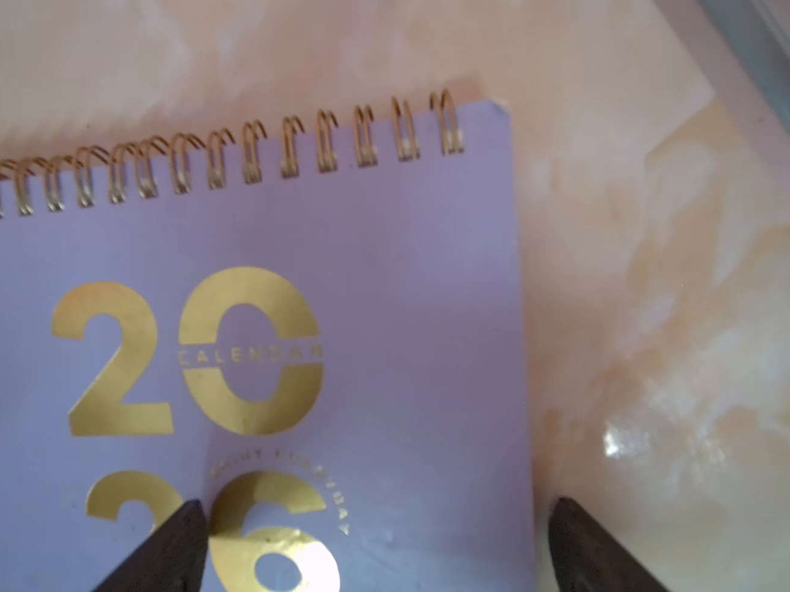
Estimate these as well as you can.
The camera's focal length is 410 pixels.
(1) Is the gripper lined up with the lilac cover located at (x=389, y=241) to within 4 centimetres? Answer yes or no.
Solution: no
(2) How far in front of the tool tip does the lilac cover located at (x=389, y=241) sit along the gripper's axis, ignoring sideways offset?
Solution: The lilac cover located at (x=389, y=241) is 2.4 centimetres ahead.
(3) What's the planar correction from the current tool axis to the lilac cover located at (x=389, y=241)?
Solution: To center the lilac cover located at (x=389, y=241) on the tool axis, the gripper moves 0.3 centimetres right and 5.7 centimetres up.
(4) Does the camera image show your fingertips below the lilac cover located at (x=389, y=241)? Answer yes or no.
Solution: Yes.
